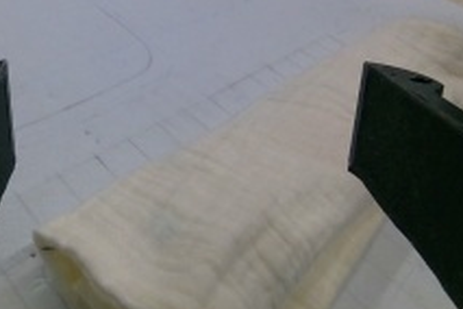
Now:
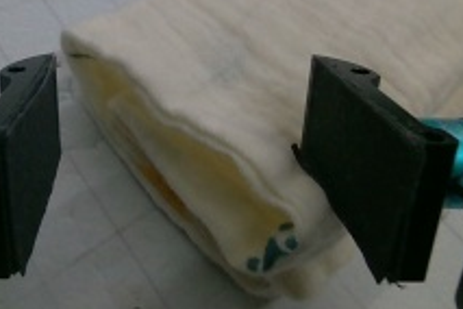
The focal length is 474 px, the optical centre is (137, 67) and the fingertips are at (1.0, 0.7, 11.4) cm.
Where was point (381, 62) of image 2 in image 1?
[273, 217]
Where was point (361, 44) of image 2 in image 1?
[259, 204]
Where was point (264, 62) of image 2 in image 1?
[188, 220]
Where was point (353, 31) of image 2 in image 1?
[252, 194]
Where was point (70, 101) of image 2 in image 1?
[44, 285]
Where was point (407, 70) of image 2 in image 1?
[292, 225]
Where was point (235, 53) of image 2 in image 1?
[166, 219]
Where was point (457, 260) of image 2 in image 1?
out of view
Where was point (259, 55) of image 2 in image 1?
[184, 217]
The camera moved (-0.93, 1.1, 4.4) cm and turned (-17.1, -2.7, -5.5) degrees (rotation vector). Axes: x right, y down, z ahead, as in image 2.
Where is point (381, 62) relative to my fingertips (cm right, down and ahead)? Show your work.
In image 1: (273, 217)
Lens distortion: small
Corrected for the turn = (273, 217) rotated by (17.1, 2.7, 5.5) degrees = (282, 85)
Disparity in x = 282 − 381 = -99 px
Pixels from centre = 282 − 137 = 145 px
Depth = (focal length × move right − pixels from centre × move ahead) / disparity = (474 × (-0.93) − 145 × 4.4) / (-99) = (-440.82 − 638) / (-99) = -1078.82 / (-99) = 10.9 cm
Right of the camera = (x − centre x) × depth / focal length = (381 − 137) × 10.9 / 474 = 5.6 cm
Down from the camera = (y − centre y) × depth / focal length = (62 − 67) × 10.9 / 474 = -0.1 cm
Offset = (right, down, depth) − fingertips = (5.6, -0.1, 10.9) − (1.0, 0.7, 11.4) = (4.6, -0.8, -0.5) cm
Between the fingers? maybe
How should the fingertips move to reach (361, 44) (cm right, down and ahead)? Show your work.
In image 1: (259, 204)
Lens distortion: small
Corrected for the turn = (259, 204) rotated by (17.1, 2.7, 5.5) degrees = (271, 72)
Disparity in x = 271 − 361 = -90 px
Pixels from centre = 271 − 137 = 134 px
Depth = (focal length × move right − pixels from centre × move ahead) / disparity = (474 × (-0.93) − 134 × 4.4) / (-90) = (-440.82 − 589.6) / (-90) = -1030.42 / (-90) = 11.4 cm
Right of the camera = (x − centre x) × depth / focal length = (361 − 137) × 11.4 / 474 = 5.4 cm
Down from the camera = (y − centre y) × depth / focal length = (44 − 67) × 11.4 / 474 = -0.6 cm
Offset = (right, down, depth) − fingertips = (5.4, -0.6, 11.4) − (1.0, 0.7, 11.4) = (4.4, -1.3, 0.0) cm
Between the fingers? maybe
